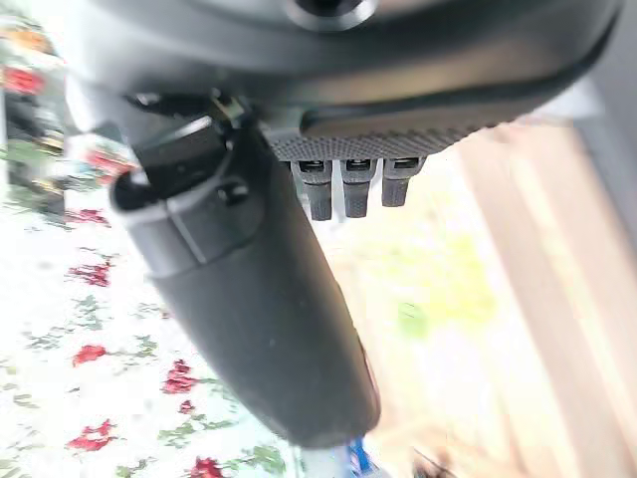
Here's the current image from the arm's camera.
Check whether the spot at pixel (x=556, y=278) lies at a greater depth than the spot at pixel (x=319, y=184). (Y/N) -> Y.
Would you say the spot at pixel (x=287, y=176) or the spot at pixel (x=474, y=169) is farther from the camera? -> The spot at pixel (x=474, y=169).
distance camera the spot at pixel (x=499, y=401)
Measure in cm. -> Approx. 33.8 centimetres.
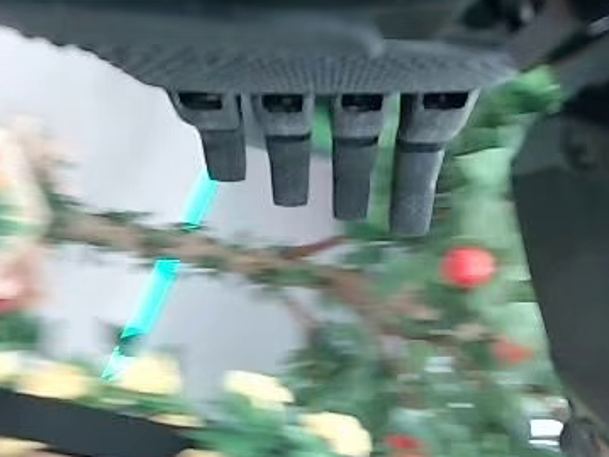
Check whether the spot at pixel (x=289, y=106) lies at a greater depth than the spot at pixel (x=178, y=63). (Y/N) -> Y.
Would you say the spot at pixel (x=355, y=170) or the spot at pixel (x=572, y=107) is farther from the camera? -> The spot at pixel (x=355, y=170).
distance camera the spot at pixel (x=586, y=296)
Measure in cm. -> Approx. 8.1 centimetres.
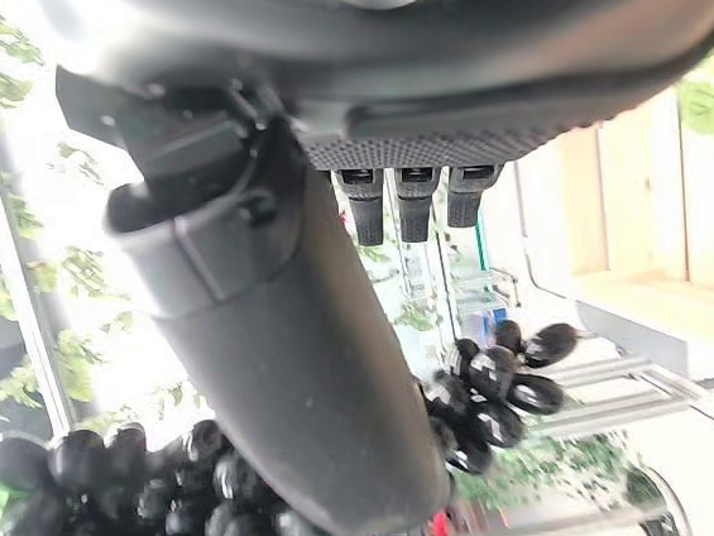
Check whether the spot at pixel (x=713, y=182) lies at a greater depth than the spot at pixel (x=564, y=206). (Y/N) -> N.
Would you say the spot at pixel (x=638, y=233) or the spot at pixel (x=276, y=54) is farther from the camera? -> The spot at pixel (x=638, y=233).
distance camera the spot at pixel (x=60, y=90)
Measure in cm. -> Approx. 4.5 centimetres.
